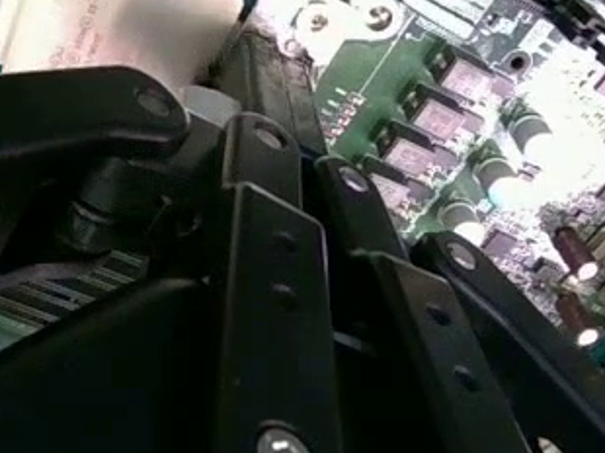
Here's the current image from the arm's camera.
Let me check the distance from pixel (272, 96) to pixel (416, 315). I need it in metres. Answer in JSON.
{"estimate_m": 0.062}
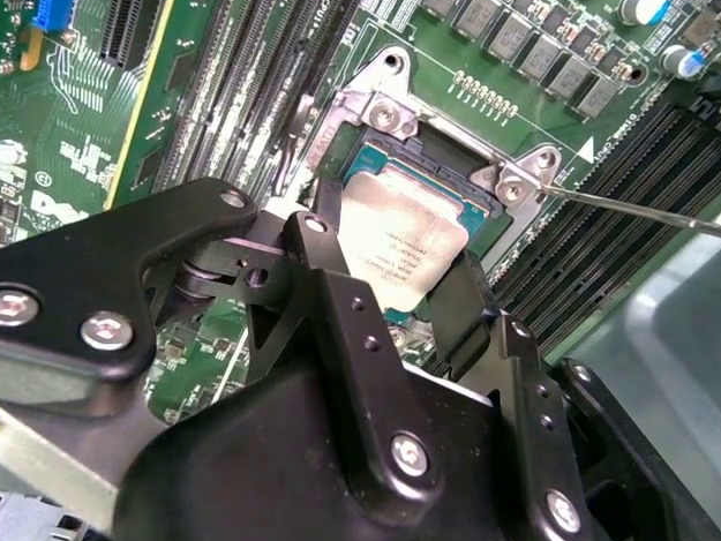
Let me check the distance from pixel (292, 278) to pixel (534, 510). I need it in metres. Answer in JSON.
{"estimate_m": 0.070}
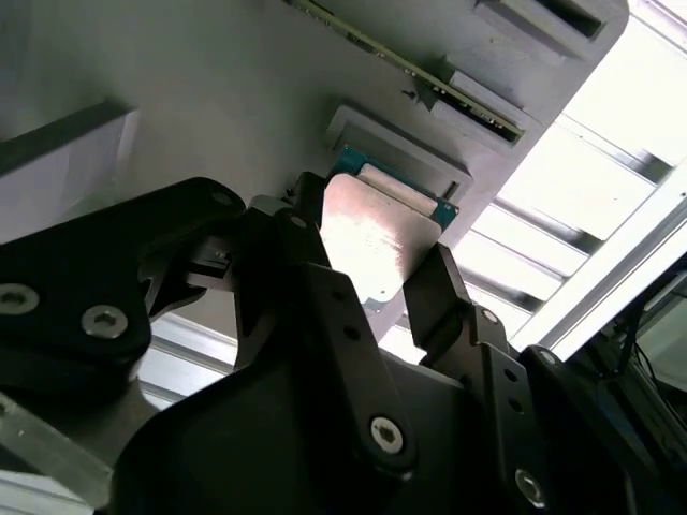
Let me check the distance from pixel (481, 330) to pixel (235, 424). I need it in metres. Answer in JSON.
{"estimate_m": 0.074}
